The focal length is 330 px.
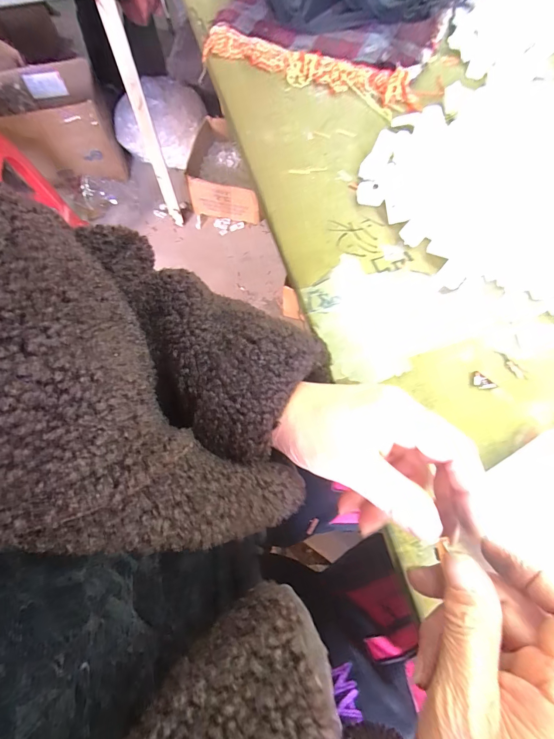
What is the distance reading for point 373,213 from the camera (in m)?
0.34

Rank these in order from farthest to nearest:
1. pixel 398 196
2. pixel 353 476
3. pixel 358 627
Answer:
pixel 358 627 > pixel 398 196 > pixel 353 476

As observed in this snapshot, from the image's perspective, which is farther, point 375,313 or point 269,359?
point 375,313

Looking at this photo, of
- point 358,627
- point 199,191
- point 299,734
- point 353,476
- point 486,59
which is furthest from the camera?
point 199,191

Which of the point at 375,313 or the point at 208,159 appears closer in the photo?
the point at 375,313

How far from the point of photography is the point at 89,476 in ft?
0.38

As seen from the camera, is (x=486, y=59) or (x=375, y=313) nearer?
(x=375, y=313)

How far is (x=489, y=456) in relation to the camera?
0.849 feet

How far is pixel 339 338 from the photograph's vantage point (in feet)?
0.97

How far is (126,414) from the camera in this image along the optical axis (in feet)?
0.44

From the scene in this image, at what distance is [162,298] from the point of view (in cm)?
22.1

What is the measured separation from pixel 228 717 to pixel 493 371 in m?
0.29

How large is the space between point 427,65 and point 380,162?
205mm

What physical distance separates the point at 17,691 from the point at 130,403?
10.0cm

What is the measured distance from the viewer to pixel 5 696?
0.356 ft

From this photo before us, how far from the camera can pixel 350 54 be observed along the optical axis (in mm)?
409

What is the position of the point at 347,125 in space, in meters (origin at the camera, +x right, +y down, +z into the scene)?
(0.083, -0.290, 0.394)

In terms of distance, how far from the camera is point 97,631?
0.426 ft

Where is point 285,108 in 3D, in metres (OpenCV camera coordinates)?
(0.011, -0.325, 0.412)

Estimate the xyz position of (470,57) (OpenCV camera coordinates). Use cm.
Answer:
(25.2, -40.7, 43.2)

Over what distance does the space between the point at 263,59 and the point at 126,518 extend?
0.56 metres

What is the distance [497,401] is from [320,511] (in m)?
0.21

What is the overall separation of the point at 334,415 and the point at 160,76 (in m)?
1.72
